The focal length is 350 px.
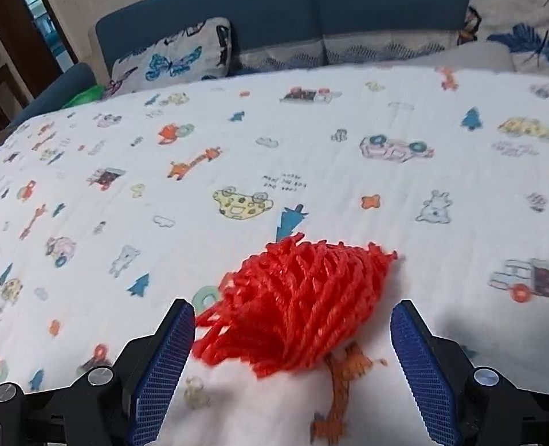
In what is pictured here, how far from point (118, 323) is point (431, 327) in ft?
0.605

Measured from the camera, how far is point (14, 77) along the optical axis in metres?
2.018

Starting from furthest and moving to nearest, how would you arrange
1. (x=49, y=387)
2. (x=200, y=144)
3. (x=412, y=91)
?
(x=200, y=144)
(x=412, y=91)
(x=49, y=387)

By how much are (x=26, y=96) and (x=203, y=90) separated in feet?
8.928

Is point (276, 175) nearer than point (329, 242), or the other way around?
point (329, 242)

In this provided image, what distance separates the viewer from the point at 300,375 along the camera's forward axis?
15.7 cm

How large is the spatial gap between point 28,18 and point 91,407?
9.905ft

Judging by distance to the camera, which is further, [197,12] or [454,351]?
[197,12]

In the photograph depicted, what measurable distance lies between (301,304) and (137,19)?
1464 millimetres

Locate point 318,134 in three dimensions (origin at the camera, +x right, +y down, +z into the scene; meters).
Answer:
(0.034, -0.070, 0.273)

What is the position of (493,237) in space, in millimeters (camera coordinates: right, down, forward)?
(122, 9, 170)

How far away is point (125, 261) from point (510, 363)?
0.814ft

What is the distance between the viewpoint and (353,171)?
0.771 feet

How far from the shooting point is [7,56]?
1.856 meters

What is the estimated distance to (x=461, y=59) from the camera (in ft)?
2.213

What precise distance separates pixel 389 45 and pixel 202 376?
1012 millimetres

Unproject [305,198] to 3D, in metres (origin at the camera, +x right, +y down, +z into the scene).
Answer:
(0.020, -0.016, 0.231)

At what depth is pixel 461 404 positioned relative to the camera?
0.219ft

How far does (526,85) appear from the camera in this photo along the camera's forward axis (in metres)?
0.245

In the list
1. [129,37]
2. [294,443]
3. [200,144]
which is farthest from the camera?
[129,37]

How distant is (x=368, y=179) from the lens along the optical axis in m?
0.226

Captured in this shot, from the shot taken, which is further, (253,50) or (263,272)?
(253,50)

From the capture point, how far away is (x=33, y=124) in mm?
588
